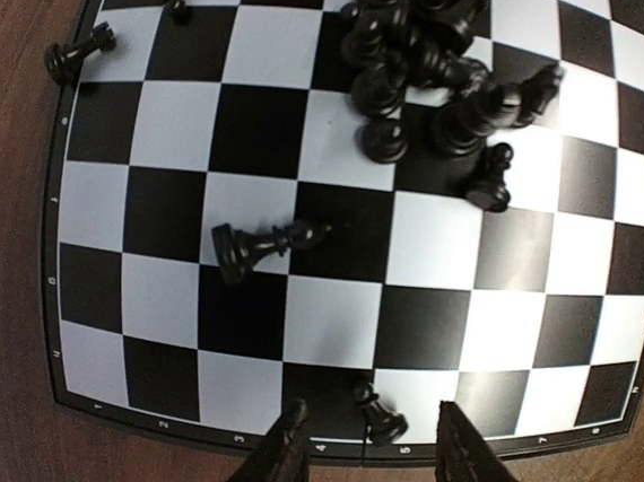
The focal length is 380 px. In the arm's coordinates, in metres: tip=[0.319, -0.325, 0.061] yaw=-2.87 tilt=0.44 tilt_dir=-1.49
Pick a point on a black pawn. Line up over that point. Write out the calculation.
Black pawn: pixel (389, 426)
Where the gripper would land: (366, 371)
Error right in the picture ~ 0.009 m
Error up in the picture ~ -0.020 m
Picture right, in the arm's axes = (cos(yaw), sin(yaw)) = (cos(-2.87), sin(-2.87)) = (-0.963, -0.268)
Picture up, in the arm's axes = (-sin(yaw), cos(yaw)) = (0.268, -0.963)
Move = error right * picture right + error up * picture up = 0.009 * (-0.963, -0.268) + (-0.020) * (0.268, -0.963) = (-0.014, 0.017) m
New position = tip + move = (0.319, -0.325) + (-0.014, 0.017) = (0.305, -0.308) m
Distance to move = sqrt((-0.014)**2 + 0.017**2) = 0.022 m
Already lined up (within 0.02 m)? 0.022 >= 0.02, so no
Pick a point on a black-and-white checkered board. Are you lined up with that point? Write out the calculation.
Black-and-white checkered board: pixel (520, 313)
Where the gripper would land: (366, 371)
Error right in the picture ~ 0.059 m
Error up in the picture ~ 0.019 m
Picture right, in the arm's axes = (cos(yaw), sin(yaw)) = (cos(-2.87), sin(-2.87)) = (-0.963, -0.268)
Picture up, in the arm's axes = (-sin(yaw), cos(yaw)) = (0.268, -0.963)
Move = error right * picture right + error up * picture up = 0.059 * (-0.963, -0.268) + 0.019 * (0.268, -0.963) = (-0.052, -0.034) m
New position = tip + move = (0.319, -0.325) + (-0.052, -0.034) = (0.267, -0.359) m
Distance to move = sqrt((-0.052)**2 + (-0.034)**2) = 0.062 m
Lined up (within 0.02 m)? 0.062 >= 0.02, so no
